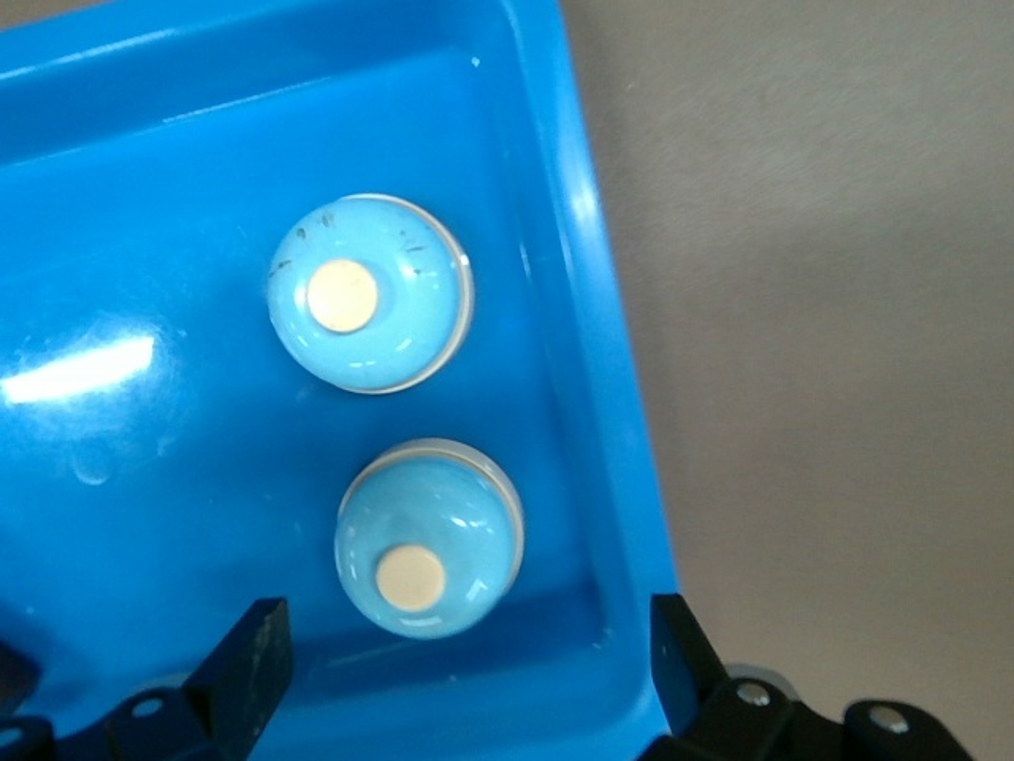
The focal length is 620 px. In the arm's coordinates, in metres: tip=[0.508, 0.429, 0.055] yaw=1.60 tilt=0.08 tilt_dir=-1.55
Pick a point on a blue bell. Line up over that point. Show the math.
Blue bell: at (426, 539)
Where the gripper would land: (480, 570)
Gap right in the image ≈ -0.016 m
Gap up in the image ≈ 0.010 m
Image right, in the arm's axes = (cos(yaw), sin(yaw)) = (cos(1.60), sin(1.60)) = (-0.029, 1.000)
Image up, in the arm's axes = (-sin(yaw), cos(yaw)) = (-1.000, -0.029)
Move = gap right × image right + gap up × image up = -0.016 × (-0.029, 1.000) + 0.010 × (-1.000, -0.029) = (-0.010, -0.016) m
Goal = tip + move = (0.508, 0.429) + (-0.010, -0.016) = (0.498, 0.413) m
Distance to move = √((-0.010)² + (-0.016)²) = 0.019 m
Already lined up (within 0.02 m)? 0.019 < 0.02, so yes
